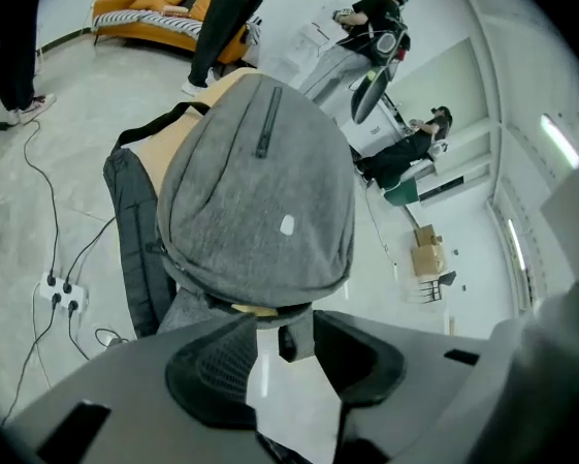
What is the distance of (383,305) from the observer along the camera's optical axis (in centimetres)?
138.8

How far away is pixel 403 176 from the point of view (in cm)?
197.2

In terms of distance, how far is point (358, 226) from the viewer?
1.477 m

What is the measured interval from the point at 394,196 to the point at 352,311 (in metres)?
2.124

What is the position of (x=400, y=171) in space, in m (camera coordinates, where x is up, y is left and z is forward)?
(0.915, -1.649, 1.977)

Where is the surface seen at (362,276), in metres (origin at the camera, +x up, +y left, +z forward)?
(-0.386, -0.647, 1.276)

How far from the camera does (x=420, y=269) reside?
2.561 metres

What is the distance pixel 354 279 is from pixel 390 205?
201.2 cm

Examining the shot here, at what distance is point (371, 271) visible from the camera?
1.396 metres

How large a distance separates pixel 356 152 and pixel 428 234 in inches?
118.09

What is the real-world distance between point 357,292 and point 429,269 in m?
2.521

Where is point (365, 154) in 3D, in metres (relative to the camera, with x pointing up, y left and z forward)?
(1.038, -1.016, 1.867)

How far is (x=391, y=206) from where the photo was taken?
2532 mm

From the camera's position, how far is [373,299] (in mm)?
1290

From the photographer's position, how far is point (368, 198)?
1.893 m

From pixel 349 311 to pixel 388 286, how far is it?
87.8cm

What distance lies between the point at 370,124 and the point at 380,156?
384 mm

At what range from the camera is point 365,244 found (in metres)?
1.473
